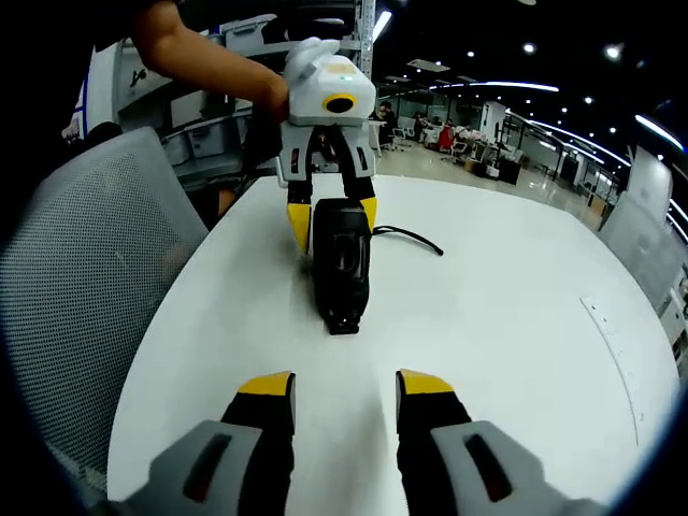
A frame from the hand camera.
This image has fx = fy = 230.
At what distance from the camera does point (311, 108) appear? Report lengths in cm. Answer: 15.8
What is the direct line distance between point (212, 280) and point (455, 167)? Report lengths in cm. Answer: 479.3
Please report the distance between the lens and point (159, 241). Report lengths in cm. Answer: 21.6
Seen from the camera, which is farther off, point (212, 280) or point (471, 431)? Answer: point (212, 280)
